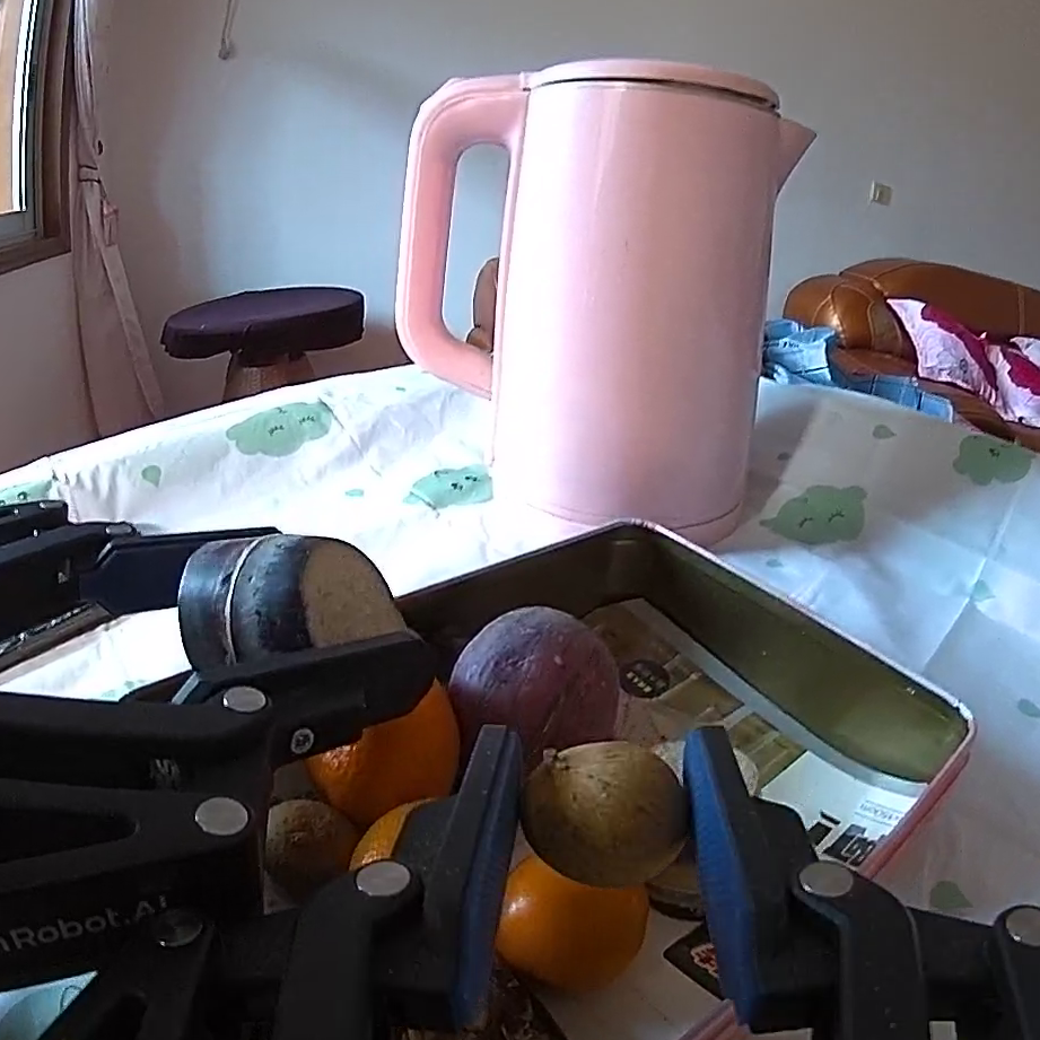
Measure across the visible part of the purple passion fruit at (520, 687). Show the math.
True size ≈ 4.8 cm
Opposite edges: (453, 704), (617, 664)
Size in the image = √((617 - 453)² + (704 - 664)²) = 169 px
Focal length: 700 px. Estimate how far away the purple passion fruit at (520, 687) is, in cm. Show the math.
Depth = focal length × true size / size in the image = 700 × 4.8 / 169 = 19.9 cm
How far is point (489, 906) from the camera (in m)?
0.08
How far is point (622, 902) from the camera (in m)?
0.14
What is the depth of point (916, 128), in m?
2.27
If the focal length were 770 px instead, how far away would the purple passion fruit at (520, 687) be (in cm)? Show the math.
Depth = focal length × true size / size in the image = 770 × 4.8 / 169 = 21.9 cm
